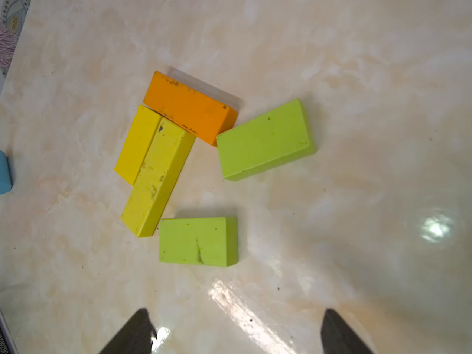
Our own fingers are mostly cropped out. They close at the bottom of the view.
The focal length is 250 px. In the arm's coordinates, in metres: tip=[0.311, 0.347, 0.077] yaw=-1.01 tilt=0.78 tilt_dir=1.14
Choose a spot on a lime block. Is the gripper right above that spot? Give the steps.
Lime block: pixel (198, 240)
Going straight down, the gripper lands at: (293, 295)
Gap right in the image ≈ -0.061 m
Gap up in the image ≈ 0.029 m
Image right, in the arm's axes = (cos(yaw), sin(yaw)) = (cos(-1.01), sin(-1.01)) = (0.532, -0.847)
Image up, in the arm's axes = (-sin(yaw), cos(yaw)) = (0.847, 0.532)
Move = gap right * image right + gap up * image up = -0.061 * (0.532, -0.847) + 0.029 * (0.847, 0.532) = (-0.008, 0.067) m
New position = tip + move = (0.311, 0.347) + (-0.008, 0.067) = (0.303, 0.414) m
Distance to move = sqrt((-0.008)^2 + 0.067^2) = 0.067 m
Lined up (within 0.02 m)? 0.067 >= 0.02, so no
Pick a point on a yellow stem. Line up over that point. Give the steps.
Yellow stem: pixel (158, 176)
Going straight down, the gripper lands at: (293, 295)
Gap right in the image ≈ -0.103 m
Gap up in the image ≈ 0.075 m
Image right, in the arm's axes = (cos(yaw), sin(yaw)) = (cos(-1.01), sin(-1.01)) = (0.532, -0.847)
Image up, in the arm's axes = (-sin(yaw), cos(yaw)) = (0.847, 0.532)
Move = gap right * image right + gap up * image up = -0.103 * (0.532, -0.847) + 0.075 * (0.847, 0.532) = (0.009, 0.127) m
New position = tip + move = (0.311, 0.347) + (0.009, 0.127) = (0.320, 0.474) m
Distance to move = sqrt(0.009^2 + 0.127^2) = 0.127 m
Lined up before moving (within 0.02 m)? 0.127 >= 0.02, so no
